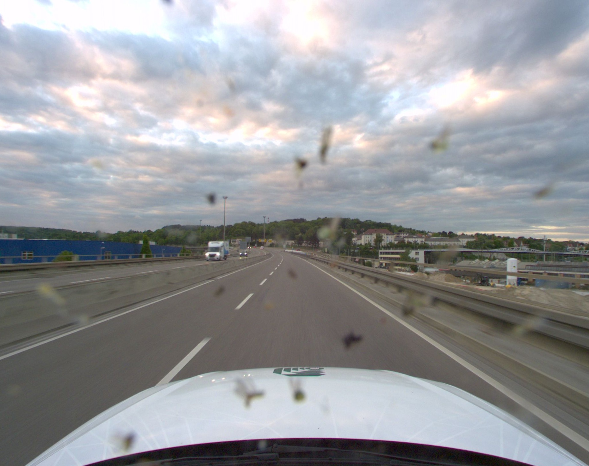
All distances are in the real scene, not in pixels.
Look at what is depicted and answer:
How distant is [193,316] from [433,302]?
227 inches

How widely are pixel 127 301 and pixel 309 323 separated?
617 centimetres

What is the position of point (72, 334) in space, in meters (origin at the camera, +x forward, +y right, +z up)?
(5.87, -4.26, -1.93)

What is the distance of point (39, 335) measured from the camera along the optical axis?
19.0ft

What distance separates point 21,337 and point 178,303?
4.02 m

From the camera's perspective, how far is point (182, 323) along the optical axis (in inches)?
264

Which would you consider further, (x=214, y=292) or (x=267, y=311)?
(x=214, y=292)

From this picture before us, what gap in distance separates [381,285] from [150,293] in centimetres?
854

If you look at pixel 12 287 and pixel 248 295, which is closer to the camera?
pixel 248 295

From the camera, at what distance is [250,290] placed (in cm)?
1236

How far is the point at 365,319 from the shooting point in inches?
268

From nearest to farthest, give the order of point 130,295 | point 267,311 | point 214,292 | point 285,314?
point 285,314, point 267,311, point 130,295, point 214,292

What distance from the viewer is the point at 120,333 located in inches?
231

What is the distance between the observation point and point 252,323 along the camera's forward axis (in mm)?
6616

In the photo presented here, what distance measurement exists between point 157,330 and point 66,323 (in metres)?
2.19

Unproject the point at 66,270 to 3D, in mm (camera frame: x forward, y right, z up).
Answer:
(20368, -15013, -2466)

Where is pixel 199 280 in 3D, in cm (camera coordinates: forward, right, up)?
(1601, -494, -247)

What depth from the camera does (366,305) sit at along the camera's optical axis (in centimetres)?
847

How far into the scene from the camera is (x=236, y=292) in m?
11.7

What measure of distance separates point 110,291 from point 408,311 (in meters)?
8.54

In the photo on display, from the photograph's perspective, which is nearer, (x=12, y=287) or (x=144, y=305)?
(x=144, y=305)

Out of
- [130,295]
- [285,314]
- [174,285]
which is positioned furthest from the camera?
[174,285]

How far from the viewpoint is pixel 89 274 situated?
1990 centimetres
